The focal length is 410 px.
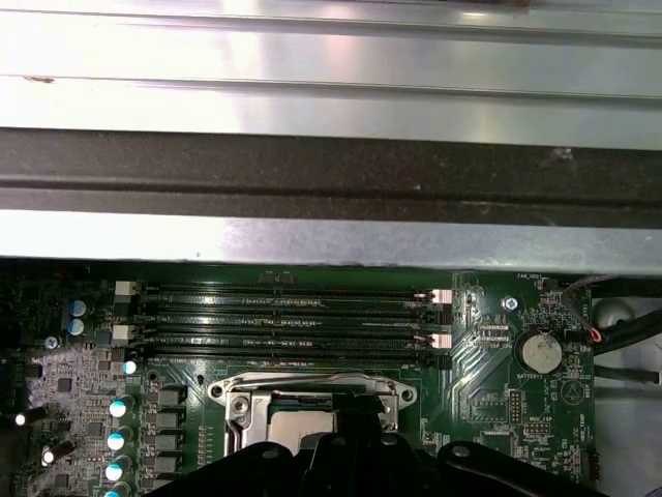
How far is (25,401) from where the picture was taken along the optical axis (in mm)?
198

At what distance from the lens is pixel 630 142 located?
0.240 meters

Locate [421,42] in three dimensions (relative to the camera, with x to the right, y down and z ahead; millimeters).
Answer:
(54, -126, 244)

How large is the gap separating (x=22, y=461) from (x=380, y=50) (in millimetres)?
288

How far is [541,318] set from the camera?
0.208 m

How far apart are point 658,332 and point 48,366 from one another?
31.5 centimetres

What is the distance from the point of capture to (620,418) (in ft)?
0.720

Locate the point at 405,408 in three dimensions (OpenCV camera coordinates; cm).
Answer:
(3.7, 7.7, 20.3)

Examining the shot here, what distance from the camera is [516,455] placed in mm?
202

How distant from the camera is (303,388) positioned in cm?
19.9

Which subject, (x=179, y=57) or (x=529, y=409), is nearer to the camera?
(x=529, y=409)

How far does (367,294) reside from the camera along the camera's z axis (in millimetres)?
206

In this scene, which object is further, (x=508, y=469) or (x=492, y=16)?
(x=492, y=16)

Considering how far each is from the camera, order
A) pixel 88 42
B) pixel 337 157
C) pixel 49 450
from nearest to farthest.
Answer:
pixel 337 157, pixel 49 450, pixel 88 42

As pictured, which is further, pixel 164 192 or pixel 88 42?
pixel 88 42

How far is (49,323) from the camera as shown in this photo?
0.201m

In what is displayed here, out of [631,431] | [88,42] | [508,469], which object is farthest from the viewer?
[88,42]

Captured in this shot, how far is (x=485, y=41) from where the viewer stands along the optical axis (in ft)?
0.802

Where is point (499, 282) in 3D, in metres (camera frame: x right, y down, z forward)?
(0.086, 0.015, 0.209)

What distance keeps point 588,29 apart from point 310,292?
229mm

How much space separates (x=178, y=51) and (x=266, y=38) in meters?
0.053

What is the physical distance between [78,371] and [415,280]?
17.4cm

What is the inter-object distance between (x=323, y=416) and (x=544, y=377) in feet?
0.373
